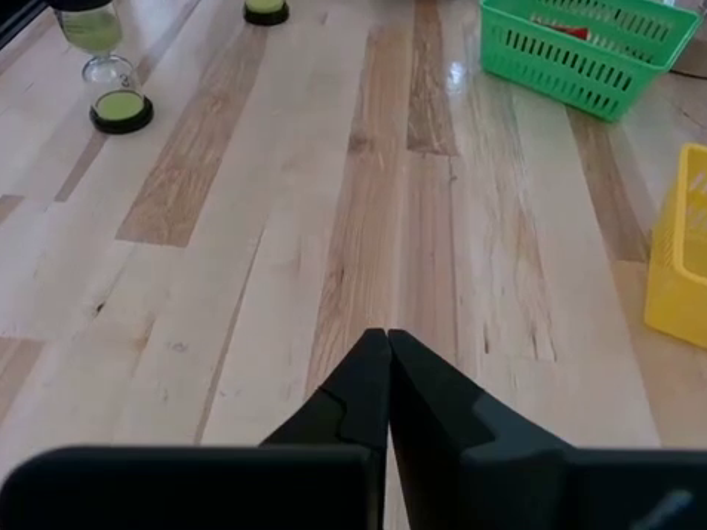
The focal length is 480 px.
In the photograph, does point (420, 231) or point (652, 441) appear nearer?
point (652, 441)

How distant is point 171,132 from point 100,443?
23.1 centimetres

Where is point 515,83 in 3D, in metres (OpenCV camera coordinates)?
(0.142, -0.159, 0.427)

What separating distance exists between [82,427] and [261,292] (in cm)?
11.0

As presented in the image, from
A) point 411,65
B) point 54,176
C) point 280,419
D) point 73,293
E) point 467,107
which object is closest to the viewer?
point 280,419

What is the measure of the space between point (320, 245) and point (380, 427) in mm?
240

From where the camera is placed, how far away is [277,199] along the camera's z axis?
323 mm

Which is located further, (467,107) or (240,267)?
(467,107)

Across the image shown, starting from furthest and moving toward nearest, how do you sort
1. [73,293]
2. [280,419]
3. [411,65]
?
[411,65] > [73,293] > [280,419]

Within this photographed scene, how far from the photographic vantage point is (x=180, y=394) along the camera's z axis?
0.772 ft

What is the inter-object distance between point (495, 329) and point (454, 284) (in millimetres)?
35

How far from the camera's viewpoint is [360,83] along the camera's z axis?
1.355 ft

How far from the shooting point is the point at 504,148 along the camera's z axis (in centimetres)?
36.9

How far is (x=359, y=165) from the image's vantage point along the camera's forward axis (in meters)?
0.349

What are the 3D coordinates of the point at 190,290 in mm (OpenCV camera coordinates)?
(-93, 15, 273)

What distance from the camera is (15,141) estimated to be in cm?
34.2

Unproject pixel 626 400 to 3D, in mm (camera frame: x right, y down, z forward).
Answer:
(140, 69, 248)

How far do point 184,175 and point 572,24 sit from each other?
0.377 m

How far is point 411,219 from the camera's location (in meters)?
0.318

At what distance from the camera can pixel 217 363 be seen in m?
0.247

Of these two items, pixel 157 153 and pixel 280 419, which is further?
pixel 157 153

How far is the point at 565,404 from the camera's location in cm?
24.5

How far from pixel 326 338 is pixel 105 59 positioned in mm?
250
